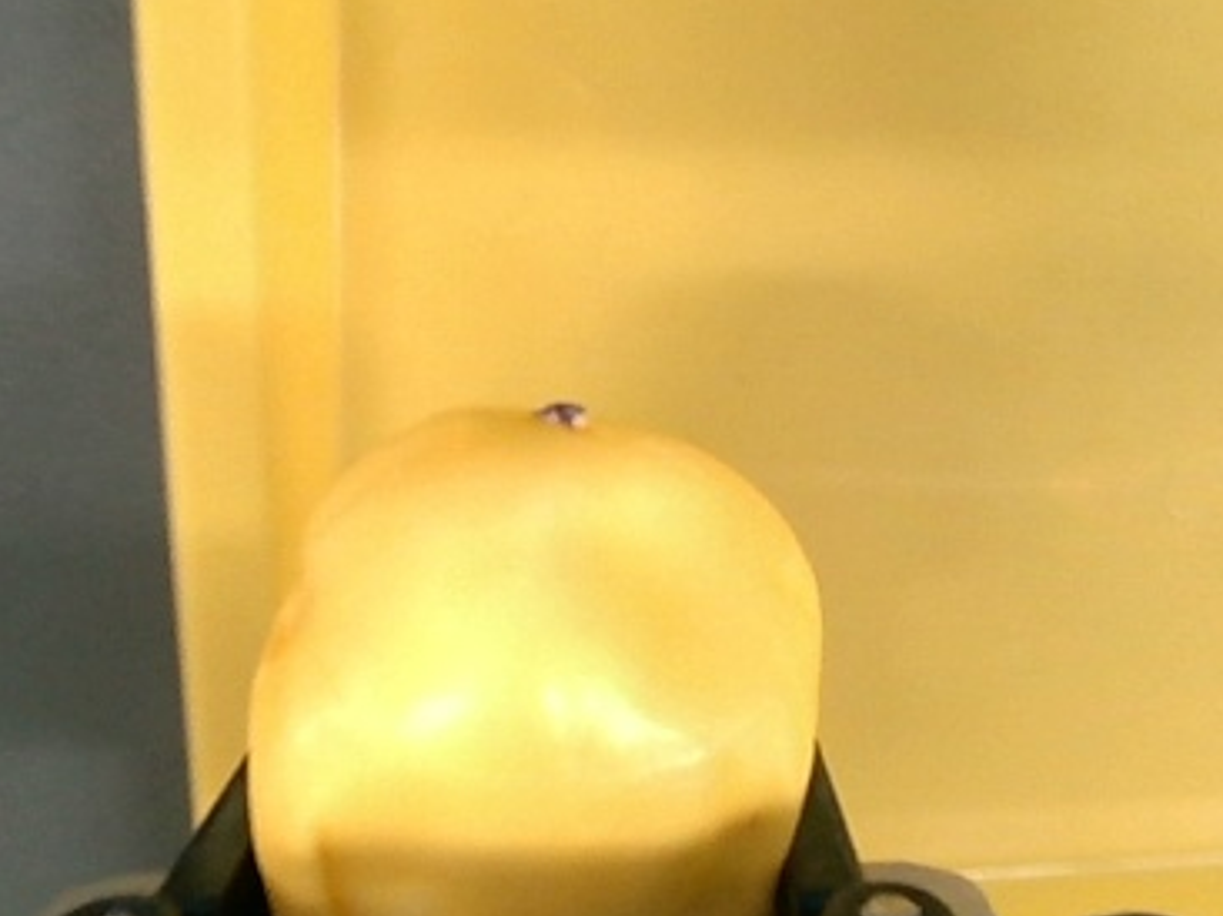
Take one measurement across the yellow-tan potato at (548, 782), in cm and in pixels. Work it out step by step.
Physical size ≈ 5.7 cm
Edge pixels: (245, 782), (810, 782)
Apparent size = 810 - 245 = 565 px
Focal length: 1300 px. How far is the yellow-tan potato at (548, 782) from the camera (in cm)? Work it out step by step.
Distance from the camera = focal length * physical size / apparent size = 1300 * 5.7 / 565 = 13.1 cm
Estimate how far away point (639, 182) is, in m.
0.214
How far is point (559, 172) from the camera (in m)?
0.211
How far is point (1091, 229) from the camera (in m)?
0.231
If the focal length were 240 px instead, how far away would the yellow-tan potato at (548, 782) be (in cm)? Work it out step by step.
Distance from the camera = focal length * physical size / apparent size = 240 * 5.7 / 565 = 2.4 cm
